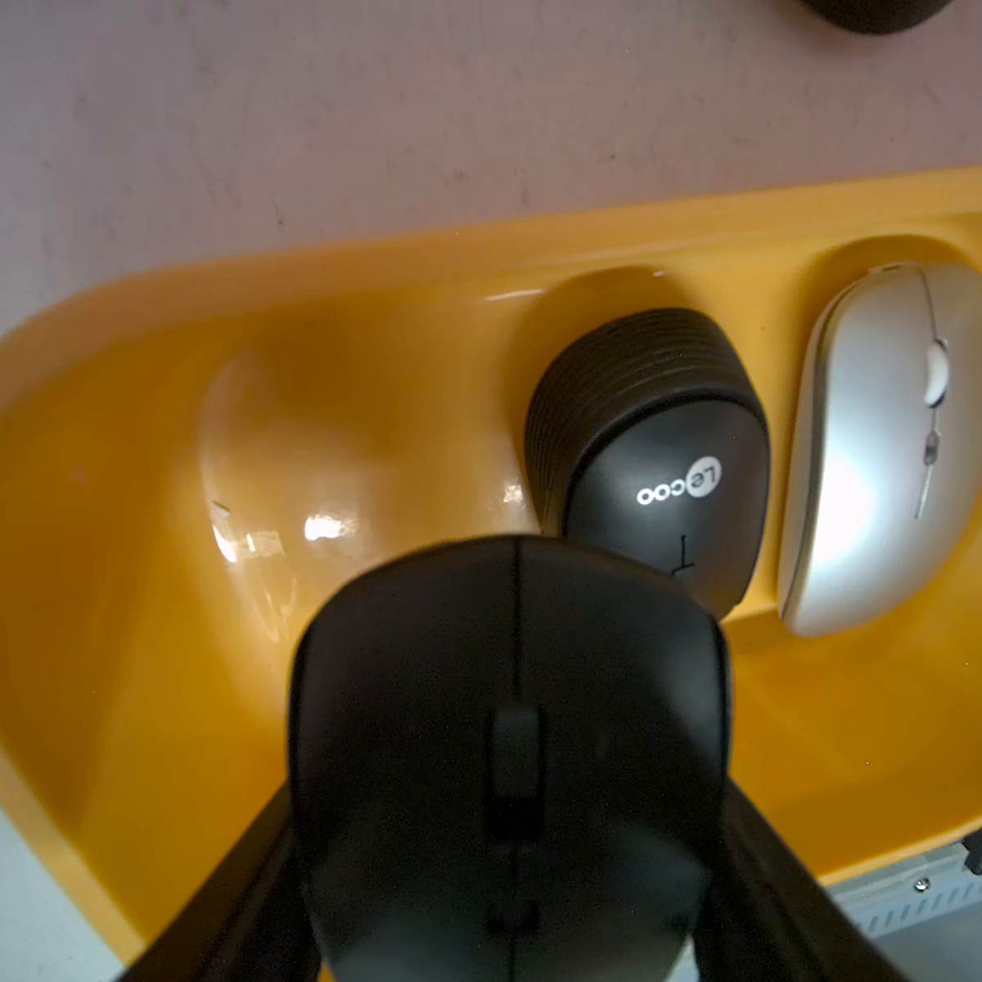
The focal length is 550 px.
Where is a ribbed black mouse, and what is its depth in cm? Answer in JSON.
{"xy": [648, 438], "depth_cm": 12.0}
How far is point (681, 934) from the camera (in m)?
0.074
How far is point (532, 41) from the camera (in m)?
0.112
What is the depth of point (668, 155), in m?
0.126
